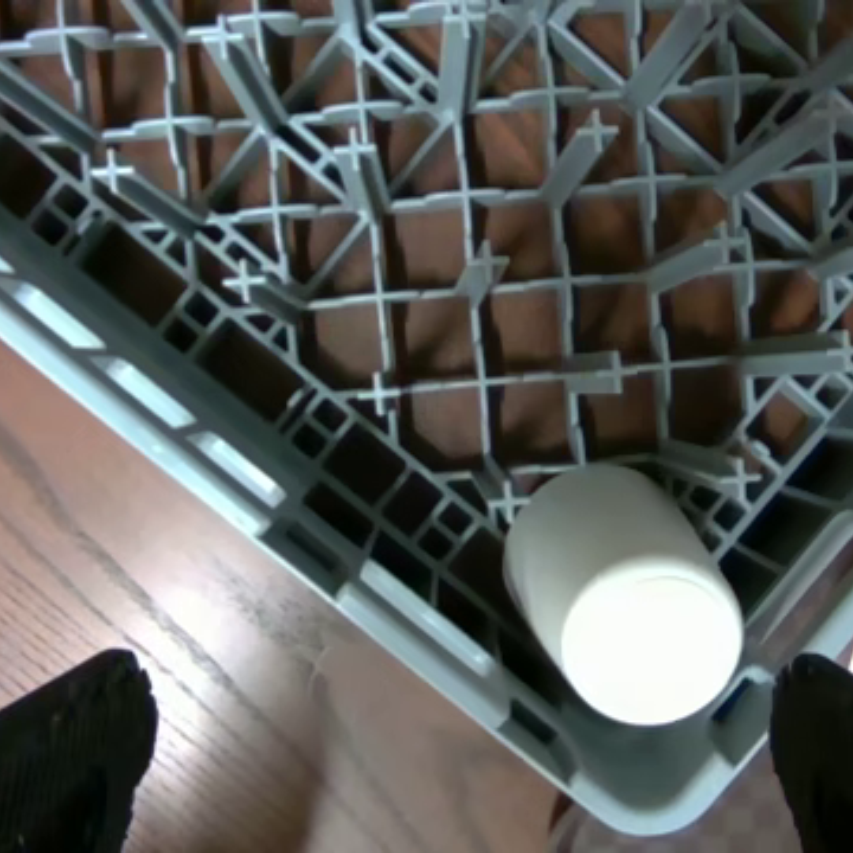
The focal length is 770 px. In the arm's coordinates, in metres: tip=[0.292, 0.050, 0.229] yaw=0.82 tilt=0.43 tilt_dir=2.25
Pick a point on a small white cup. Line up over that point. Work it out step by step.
Small white cup: at (626, 621)
Where the gripper would land: (415, 490)
Gap right in the picture ≈ 0.063 m
Gap up in the picture ≈ -0.029 m
Picture right, in the arm's axes = (cos(yaw), sin(yaw)) = (cos(0.82), sin(0.82)) = (0.682, 0.731)
Picture up, in the arm's axes = (-sin(yaw), cos(yaw)) = (-0.731, 0.682)
Move = gap right × picture right + gap up × picture up = 0.063 × (0.682, 0.731) + (-0.029) × (-0.731, 0.682) = (0.064, 0.026) m
New position = tip + move = (0.292, 0.050) + (0.064, 0.026) = (0.356, 0.076) m
Length of the move = √(0.064² + 0.026²) = 0.069 m
Lined up before the move (within 0.02 m)? 0.069 ≥ 0.02, so no
